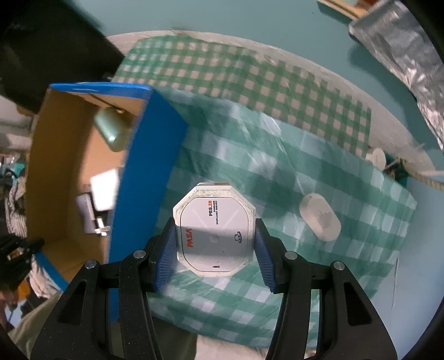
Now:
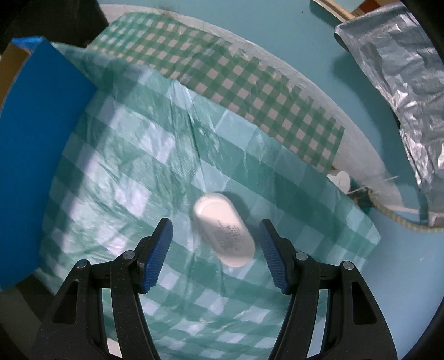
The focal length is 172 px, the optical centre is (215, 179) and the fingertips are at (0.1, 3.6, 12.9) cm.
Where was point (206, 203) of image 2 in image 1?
[310, 201]
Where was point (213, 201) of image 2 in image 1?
[314, 199]
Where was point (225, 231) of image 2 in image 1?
[324, 217]
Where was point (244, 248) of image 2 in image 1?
[334, 226]
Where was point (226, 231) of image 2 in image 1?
[324, 217]
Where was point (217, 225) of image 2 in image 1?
[319, 214]
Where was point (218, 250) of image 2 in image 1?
[319, 232]
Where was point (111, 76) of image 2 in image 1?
[199, 112]
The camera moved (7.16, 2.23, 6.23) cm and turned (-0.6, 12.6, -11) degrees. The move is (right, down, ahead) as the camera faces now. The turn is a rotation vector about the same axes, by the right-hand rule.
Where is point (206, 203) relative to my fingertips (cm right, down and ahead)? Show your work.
Same point in image 1: (310, 201)
Lens distortion: too large to triangulate
Depth by eye ~ 13.6 cm
Right of the camera = (x - centre x) * depth / focal length = (206 - 215) * 13.6 / 172 = -0.7 cm
Down from the camera = (y - centre y) * depth / focal length = (203 - 179) * 13.6 / 172 = 1.9 cm
From the fingertips = (right, down, depth) - fingertips = (-0.7, 1.9, 13.6) - (0.1, 3.6, 12.9) = (-0.8, -1.7, 0.7) cm
Would the fingertips close on that exact spot? maybe
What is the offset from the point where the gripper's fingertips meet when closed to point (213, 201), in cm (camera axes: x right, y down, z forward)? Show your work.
Same point in image 1: (314, 199)
Lens distortion: too large to triangulate
Depth by eye ~ 13.6 cm
Right of the camera = (x - centre x) * depth / focal length = (213 - 215) * 13.6 / 172 = -0.2 cm
Down from the camera = (y - centre y) * depth / focal length = (201 - 179) * 13.6 / 172 = 1.7 cm
From the fingertips = (right, down, depth) - fingertips = (-0.2, 1.7, 13.6) - (0.1, 3.6, 12.9) = (-0.3, -1.9, 0.7) cm
Would the fingertips close on that exact spot? maybe
